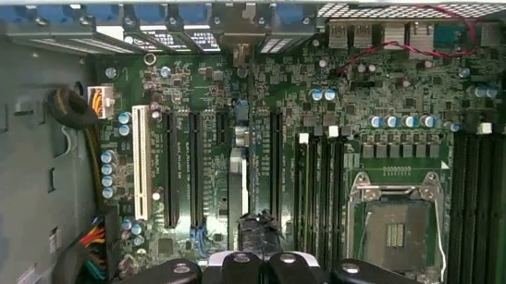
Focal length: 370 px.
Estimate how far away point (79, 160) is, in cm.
26.1
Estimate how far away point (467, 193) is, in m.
0.285
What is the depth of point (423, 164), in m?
0.283
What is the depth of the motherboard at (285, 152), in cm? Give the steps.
Physical size ≈ 29.8 cm
Edge pixels: (103, 150), (485, 156)
Apparent size = √((485 − 103)² + (156 − 150)²) = 382 px
Distance from the camera = focal length × physical size ÷ apparent size = 370 × 29.8 ÷ 382 = 28.9 cm
